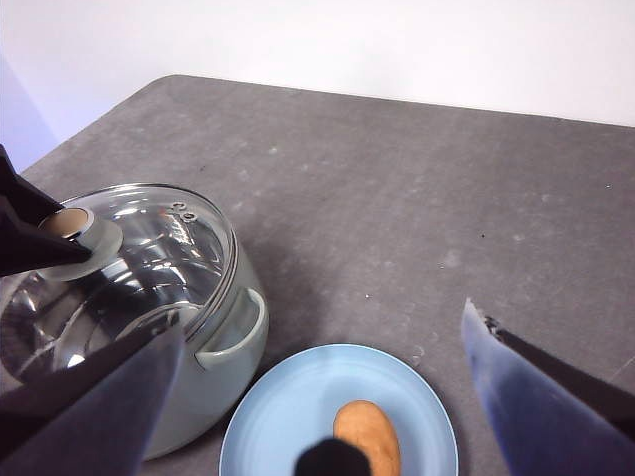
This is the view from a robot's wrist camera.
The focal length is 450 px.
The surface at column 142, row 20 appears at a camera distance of 98 cm.
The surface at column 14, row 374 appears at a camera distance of 37 cm.
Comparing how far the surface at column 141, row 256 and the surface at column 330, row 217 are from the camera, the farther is the surface at column 330, row 217.
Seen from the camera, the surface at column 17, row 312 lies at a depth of 42 cm.
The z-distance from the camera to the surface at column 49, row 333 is 45 cm.
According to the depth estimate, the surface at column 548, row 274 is 50 cm from the camera.
